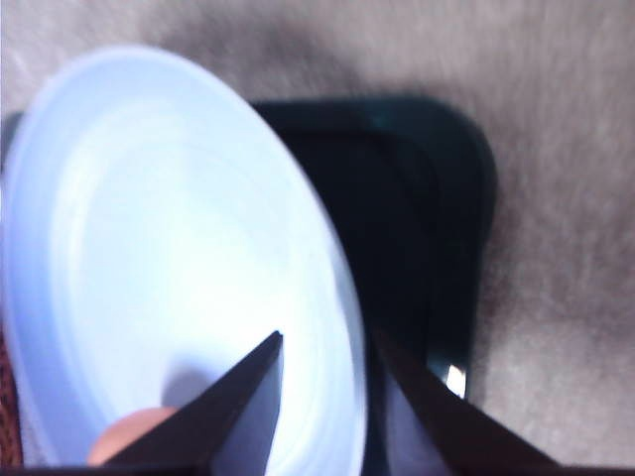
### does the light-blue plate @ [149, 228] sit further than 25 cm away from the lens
no

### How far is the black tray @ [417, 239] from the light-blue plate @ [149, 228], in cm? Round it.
12 cm

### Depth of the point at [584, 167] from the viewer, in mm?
107 mm

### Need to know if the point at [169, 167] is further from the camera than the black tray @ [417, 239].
yes

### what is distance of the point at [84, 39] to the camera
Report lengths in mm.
204 mm

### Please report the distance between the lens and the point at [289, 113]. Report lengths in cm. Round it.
14 cm

